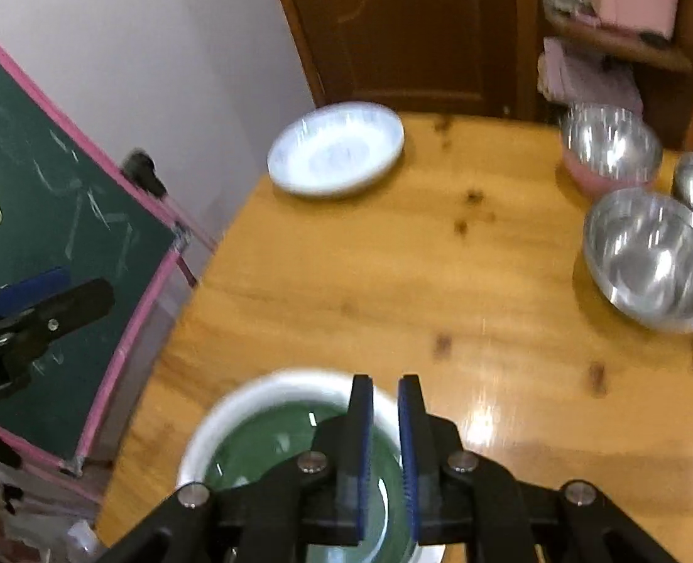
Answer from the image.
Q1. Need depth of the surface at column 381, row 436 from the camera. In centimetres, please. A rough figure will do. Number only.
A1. 27

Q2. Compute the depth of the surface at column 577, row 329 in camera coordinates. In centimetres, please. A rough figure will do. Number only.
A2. 29

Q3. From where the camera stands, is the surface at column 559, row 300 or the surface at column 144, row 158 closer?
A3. surface at column 559, row 300

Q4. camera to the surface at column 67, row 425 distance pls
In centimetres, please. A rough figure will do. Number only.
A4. 49

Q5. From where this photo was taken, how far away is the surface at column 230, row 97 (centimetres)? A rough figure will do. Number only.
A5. 112

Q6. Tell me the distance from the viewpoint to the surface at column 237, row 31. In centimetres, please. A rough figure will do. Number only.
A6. 104

